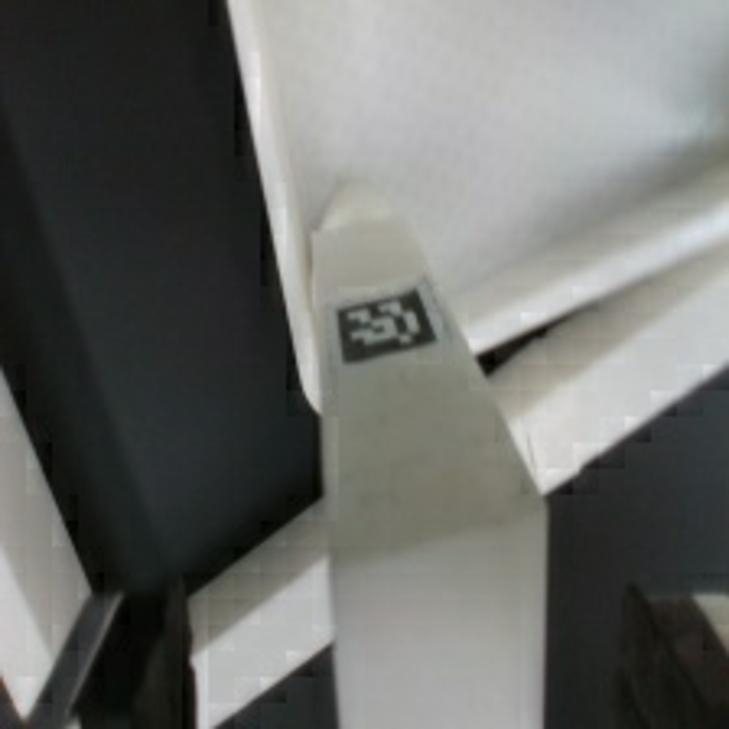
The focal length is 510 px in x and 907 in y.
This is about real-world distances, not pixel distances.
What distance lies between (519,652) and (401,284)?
6.8cm

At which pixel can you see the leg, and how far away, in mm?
[408, 457], 82 mm

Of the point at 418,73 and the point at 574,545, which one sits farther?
the point at 574,545

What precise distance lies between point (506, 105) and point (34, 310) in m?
0.191

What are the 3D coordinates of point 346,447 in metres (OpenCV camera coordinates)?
(-0.004, 0.008, 0.086)

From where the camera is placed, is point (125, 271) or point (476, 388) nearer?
point (476, 388)

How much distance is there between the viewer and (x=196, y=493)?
0.731 ft

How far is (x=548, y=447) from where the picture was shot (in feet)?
0.629

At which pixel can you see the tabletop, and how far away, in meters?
(457, 131), 0.195 meters

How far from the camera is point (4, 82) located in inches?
7.48

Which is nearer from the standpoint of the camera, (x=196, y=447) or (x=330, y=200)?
(x=330, y=200)

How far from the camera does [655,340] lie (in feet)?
0.610

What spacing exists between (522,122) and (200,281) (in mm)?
130

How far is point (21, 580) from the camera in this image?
193 millimetres

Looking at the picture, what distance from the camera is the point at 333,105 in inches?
7.56

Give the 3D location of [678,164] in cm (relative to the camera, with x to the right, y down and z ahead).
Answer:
(11.9, -4.2, 19.9)

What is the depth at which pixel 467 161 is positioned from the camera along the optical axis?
0.647 feet

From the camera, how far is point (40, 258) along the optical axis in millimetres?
202

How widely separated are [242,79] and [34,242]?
0.095 m
